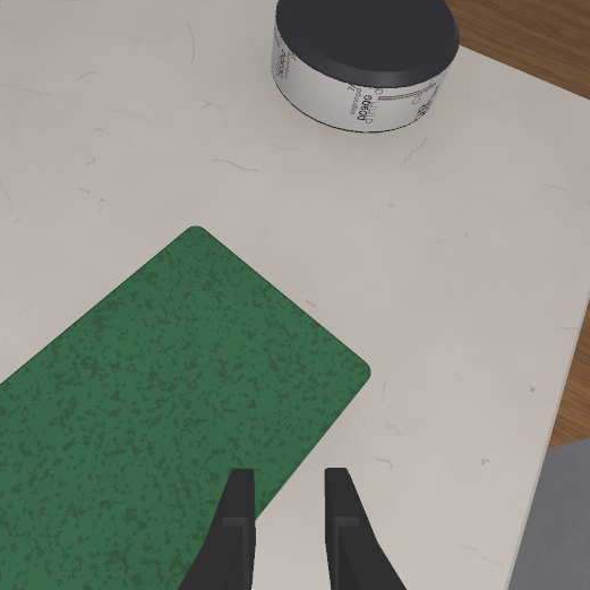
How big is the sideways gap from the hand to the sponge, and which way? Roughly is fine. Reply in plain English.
Close to 4 centimetres left.

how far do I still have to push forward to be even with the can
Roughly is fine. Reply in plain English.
Close to 11 centimetres.

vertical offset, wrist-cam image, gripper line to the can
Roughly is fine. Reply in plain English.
It's 14 centimetres up.

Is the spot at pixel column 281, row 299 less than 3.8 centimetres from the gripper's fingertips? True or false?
false

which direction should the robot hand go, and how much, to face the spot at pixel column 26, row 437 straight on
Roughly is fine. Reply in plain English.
Translate 7 centimetres left and 1 centimetre up.

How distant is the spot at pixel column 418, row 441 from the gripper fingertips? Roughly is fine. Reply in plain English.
It's 7 centimetres.

